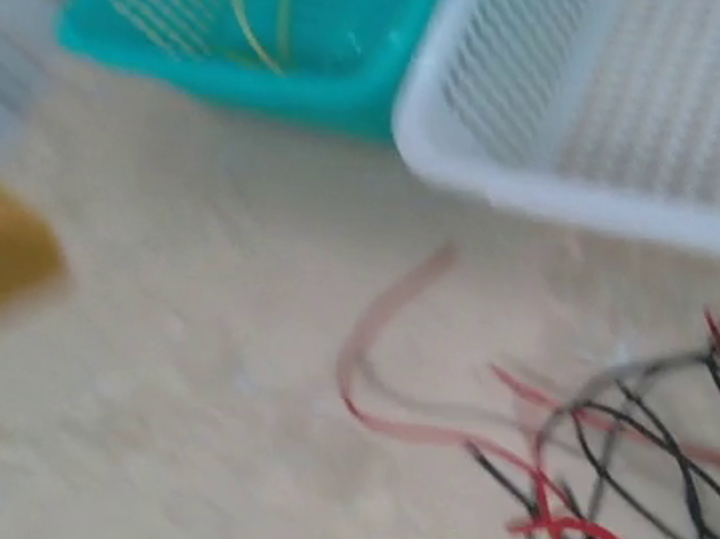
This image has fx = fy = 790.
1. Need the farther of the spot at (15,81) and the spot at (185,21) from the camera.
spot at (15,81)
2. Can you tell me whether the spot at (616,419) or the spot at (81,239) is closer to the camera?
spot at (616,419)
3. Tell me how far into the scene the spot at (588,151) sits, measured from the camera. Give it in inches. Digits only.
17.4
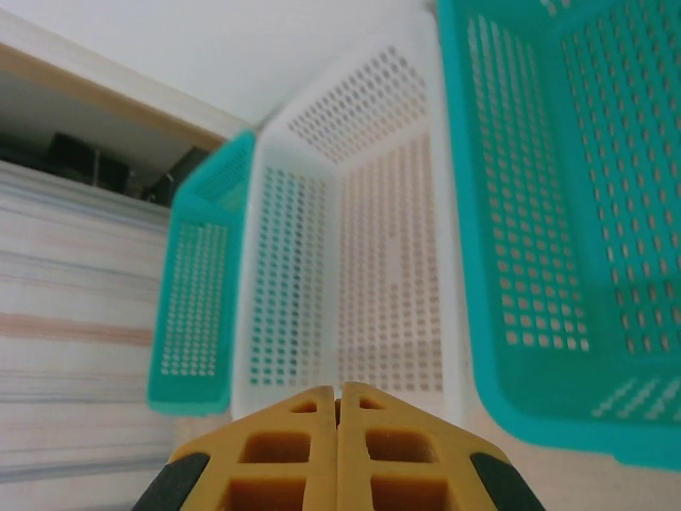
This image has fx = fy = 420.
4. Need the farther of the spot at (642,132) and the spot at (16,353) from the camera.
spot at (16,353)
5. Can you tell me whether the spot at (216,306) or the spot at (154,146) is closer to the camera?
spot at (216,306)
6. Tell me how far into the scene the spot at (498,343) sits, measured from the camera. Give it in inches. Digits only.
9.0
